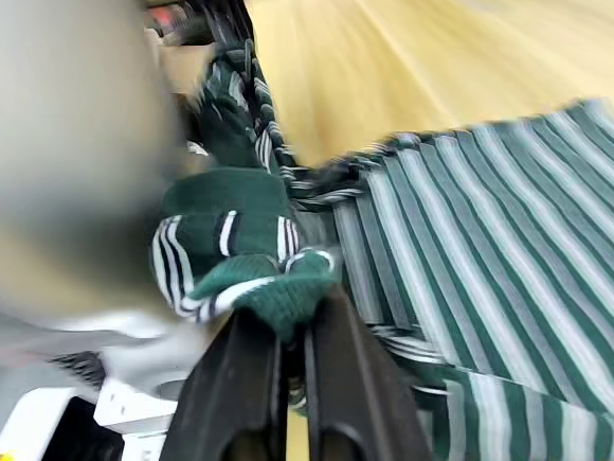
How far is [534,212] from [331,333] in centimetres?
24.3

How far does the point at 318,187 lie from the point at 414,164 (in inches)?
3.52

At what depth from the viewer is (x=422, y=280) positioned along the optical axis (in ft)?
0.71

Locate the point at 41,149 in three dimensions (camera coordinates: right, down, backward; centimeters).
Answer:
(-7.7, -2.3, -9.2)

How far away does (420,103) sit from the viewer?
0.37 meters

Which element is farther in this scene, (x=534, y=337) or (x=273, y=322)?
(x=534, y=337)

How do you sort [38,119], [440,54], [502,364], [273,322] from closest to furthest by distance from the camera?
[273,322], [38,119], [502,364], [440,54]

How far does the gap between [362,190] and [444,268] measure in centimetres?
9.9

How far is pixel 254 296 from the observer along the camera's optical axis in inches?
2.53

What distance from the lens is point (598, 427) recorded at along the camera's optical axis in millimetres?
149

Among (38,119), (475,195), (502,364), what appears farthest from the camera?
(475,195)

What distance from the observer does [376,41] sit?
19.93 inches

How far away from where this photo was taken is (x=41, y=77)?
0.09 meters

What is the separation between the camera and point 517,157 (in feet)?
0.94

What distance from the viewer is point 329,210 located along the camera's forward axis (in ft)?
0.90

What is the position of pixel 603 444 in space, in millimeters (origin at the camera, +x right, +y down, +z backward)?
(140, 100, -145)

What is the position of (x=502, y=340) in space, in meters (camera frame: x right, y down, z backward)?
(0.110, 0.062, -0.182)

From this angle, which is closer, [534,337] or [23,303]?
[23,303]

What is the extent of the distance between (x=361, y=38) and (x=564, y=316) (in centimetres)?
49.0

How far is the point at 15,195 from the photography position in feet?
0.28

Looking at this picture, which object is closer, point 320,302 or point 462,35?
point 320,302

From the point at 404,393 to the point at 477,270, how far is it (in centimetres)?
18.3

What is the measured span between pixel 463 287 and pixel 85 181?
0.21 metres
